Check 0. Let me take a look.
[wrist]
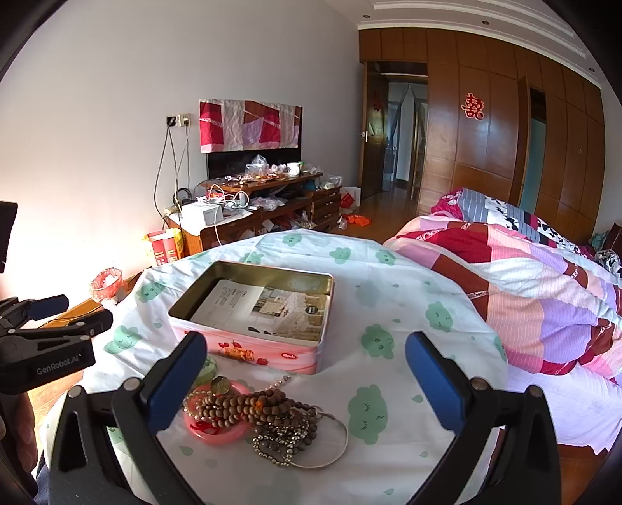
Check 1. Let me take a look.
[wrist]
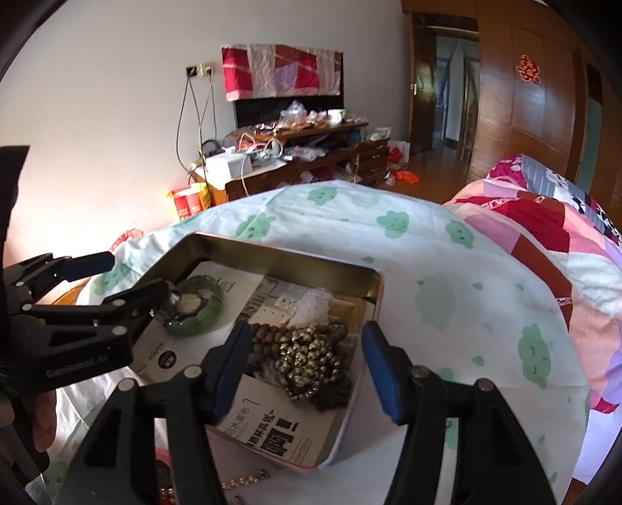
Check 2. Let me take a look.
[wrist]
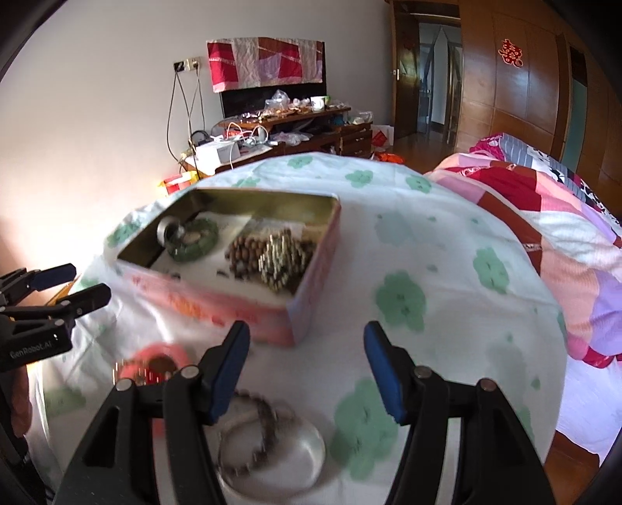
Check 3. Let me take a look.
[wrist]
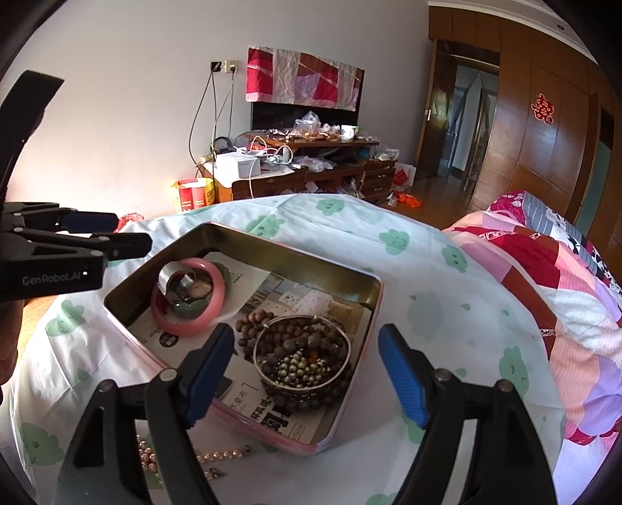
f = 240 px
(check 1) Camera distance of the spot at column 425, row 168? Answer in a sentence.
Relative to the camera, the spot at column 425, row 168 sits at a depth of 236.9 cm.

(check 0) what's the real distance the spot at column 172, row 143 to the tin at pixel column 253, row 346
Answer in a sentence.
The Euclidean distance from the spot at column 172, row 143 to the tin at pixel column 253, row 346 measures 149.5 cm.

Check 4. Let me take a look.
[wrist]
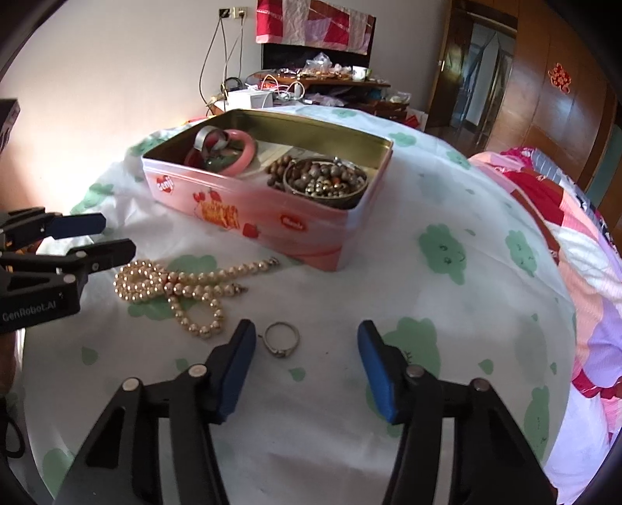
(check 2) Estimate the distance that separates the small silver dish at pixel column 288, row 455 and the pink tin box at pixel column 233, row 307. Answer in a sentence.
The vector from the small silver dish at pixel column 288, row 455 to the pink tin box at pixel column 233, row 307 has a length of 10.1 cm.

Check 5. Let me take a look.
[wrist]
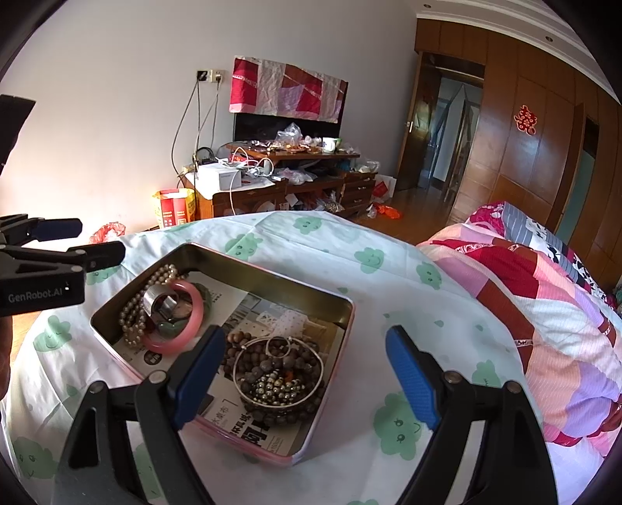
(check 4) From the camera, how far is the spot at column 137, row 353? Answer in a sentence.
The estimated depth of the spot at column 137, row 353 from the camera is 10.5 cm.

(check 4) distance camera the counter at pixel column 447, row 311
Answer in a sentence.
Along the camera's viewing axis, the counter at pixel column 447, row 311 is 13.4 cm out.

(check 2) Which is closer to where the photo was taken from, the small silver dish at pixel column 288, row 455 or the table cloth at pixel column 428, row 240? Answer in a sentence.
Out of the small silver dish at pixel column 288, row 455 and the table cloth at pixel column 428, row 240, closest to the camera is the small silver dish.

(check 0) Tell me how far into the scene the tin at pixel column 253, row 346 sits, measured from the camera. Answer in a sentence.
The range from the camera to the tin at pixel column 253, row 346 is 24.2 cm.

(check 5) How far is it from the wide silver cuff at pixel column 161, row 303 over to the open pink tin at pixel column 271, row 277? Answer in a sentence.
The vector from the wide silver cuff at pixel column 161, row 303 to the open pink tin at pixel column 271, row 277 has a length of 11.0 cm.

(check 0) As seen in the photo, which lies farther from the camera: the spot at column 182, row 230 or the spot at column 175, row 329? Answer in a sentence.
Given the spot at column 182, row 230 and the spot at column 175, row 329, the farther one from the lens is the spot at column 182, row 230.

